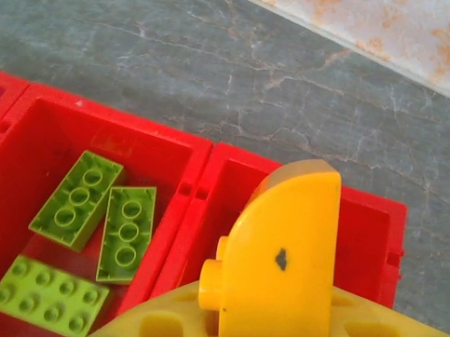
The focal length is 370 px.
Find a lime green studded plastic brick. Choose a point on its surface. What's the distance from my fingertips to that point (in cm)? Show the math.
Where the fingertips would meet: at (272, 302), depth ≈ 9.3 cm
Lime green studded plastic brick: at (36, 293), depth ≈ 22.0 cm
Ahead = object depth - fingertip depth = 22.0 - 9.3 = 12.7 cm
Right of the fingertips ≈ -14.4 cm
Down from the fingertips ≈ 4.3 cm
Distance = √(ahead² + right² + down²) = √(12.7² + (-14.4)² + 4.3²) = 19.7 cm
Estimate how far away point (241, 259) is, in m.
0.060
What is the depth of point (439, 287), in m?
0.274
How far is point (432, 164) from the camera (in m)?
0.323
